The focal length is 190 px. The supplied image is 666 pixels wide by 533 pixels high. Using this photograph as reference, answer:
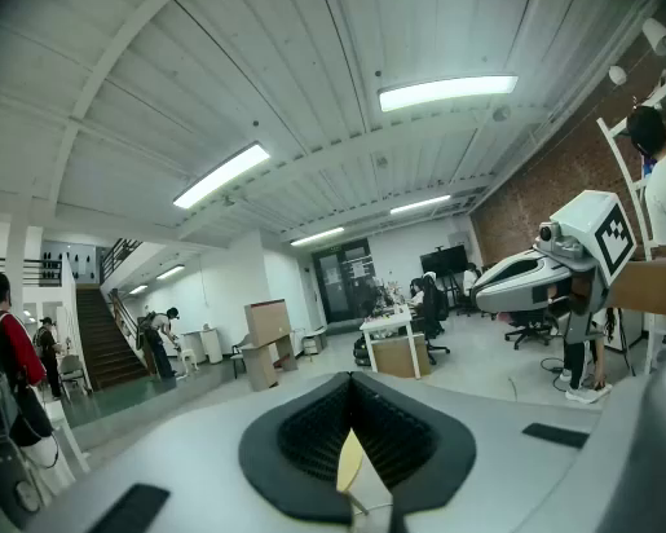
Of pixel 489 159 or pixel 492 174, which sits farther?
pixel 492 174

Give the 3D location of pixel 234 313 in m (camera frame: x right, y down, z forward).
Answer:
(-2.042, 0.956, 3.758)

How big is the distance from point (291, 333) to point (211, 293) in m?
2.059

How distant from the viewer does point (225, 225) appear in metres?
3.378

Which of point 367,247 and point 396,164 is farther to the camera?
point 367,247

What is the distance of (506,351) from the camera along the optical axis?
5.920 ft

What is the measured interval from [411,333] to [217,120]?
2864 mm

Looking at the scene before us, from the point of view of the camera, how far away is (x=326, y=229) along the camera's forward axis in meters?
4.119

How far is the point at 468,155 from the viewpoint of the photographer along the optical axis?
2561 mm

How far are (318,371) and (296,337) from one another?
106.9cm

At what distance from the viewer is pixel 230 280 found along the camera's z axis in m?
3.867

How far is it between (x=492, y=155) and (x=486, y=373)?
3.427 meters

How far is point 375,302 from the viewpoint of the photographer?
9.905 ft

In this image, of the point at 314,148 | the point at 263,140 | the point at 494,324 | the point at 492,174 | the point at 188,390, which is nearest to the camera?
the point at 263,140

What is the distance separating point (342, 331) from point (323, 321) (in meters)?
0.592

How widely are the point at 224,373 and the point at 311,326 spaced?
219.2cm

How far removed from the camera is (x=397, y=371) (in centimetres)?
206.7

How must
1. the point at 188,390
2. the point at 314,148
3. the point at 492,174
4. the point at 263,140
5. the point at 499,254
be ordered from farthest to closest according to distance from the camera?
the point at 499,254, the point at 492,174, the point at 188,390, the point at 314,148, the point at 263,140

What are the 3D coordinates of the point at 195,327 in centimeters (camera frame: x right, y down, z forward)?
(-321.1, 138.5, 393.4)

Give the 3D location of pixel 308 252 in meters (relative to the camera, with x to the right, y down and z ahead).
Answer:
(-0.646, -0.361, 5.119)

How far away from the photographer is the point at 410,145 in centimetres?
231.7

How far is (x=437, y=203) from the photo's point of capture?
421.5 cm

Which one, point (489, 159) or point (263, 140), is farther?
point (489, 159)
